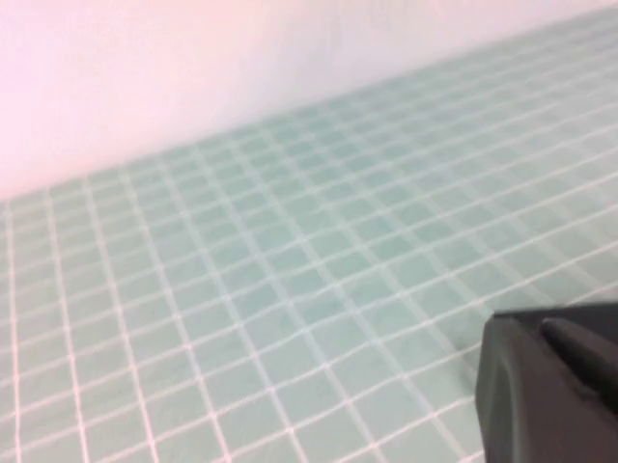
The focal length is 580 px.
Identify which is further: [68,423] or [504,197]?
[504,197]

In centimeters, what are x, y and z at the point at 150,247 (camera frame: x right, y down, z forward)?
(-16.5, 0.3, 62.4)

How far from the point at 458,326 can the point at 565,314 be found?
0.267 feet

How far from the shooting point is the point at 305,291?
538 millimetres

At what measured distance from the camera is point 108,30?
69.8 centimetres

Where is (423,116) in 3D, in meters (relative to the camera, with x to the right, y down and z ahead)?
(0.151, -0.165, 0.753)

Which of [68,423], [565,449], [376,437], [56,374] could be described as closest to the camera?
[565,449]

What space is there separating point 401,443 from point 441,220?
0.252 meters

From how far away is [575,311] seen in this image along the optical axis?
441 millimetres

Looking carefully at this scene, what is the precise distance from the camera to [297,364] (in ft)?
1.556

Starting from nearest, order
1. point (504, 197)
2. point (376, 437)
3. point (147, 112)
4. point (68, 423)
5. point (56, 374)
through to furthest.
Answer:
point (376, 437) → point (68, 423) → point (56, 374) → point (504, 197) → point (147, 112)

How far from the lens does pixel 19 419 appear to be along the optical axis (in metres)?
0.472

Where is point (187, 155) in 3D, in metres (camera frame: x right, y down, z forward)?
(-0.153, -0.116, 0.762)

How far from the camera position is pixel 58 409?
1.557 ft

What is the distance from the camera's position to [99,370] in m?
0.501

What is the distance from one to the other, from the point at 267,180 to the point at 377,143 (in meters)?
0.144

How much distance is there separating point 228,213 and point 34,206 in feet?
0.831

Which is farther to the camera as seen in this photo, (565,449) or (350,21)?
(350,21)

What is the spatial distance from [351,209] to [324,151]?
12.8 centimetres

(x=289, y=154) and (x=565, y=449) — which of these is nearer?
(x=565, y=449)

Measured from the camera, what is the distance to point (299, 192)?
0.662 m

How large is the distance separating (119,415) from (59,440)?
0.151 feet

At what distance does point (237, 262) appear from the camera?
0.584 m
